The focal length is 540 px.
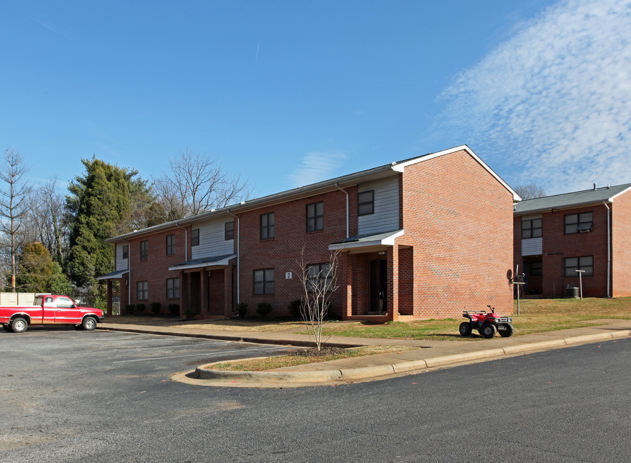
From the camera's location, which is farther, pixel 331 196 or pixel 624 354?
pixel 331 196

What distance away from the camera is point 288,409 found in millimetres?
7152

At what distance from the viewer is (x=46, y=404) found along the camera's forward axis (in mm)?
7875

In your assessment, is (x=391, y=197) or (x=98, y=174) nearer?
(x=391, y=197)

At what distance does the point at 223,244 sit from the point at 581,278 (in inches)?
899

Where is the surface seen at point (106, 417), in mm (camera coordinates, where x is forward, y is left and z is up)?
(6895, 2662, -2375)

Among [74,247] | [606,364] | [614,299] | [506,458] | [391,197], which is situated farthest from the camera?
[74,247]

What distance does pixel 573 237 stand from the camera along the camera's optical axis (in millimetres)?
35281

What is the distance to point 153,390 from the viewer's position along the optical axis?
884cm

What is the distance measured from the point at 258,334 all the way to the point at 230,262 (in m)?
11.3

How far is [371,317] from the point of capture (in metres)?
21.6

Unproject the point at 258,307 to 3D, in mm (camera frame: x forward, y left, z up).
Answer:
(26797, 2822, -3778)

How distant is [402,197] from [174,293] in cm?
1986

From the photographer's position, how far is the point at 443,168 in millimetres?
23375

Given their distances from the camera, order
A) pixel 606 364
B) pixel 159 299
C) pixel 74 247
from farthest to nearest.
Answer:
pixel 74 247
pixel 159 299
pixel 606 364

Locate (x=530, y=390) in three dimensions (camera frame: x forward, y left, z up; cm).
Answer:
(786, -313, -232)

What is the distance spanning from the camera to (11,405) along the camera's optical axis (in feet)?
25.9

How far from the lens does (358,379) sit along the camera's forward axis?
9531mm

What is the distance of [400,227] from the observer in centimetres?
2138

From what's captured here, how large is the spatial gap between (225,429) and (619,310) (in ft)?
81.7

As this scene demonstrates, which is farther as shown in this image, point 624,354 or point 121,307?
point 121,307

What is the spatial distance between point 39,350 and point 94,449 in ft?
38.9

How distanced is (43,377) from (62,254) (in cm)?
5635
